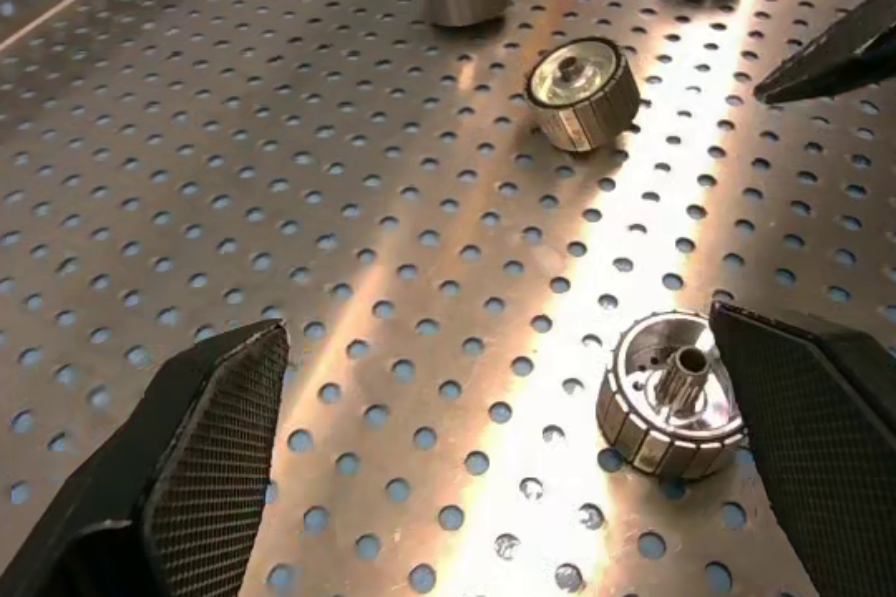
width of the metal roller at (581, 88): 0.03 m
lens-to-metal roller at (581, 88) distance: 0.22 m
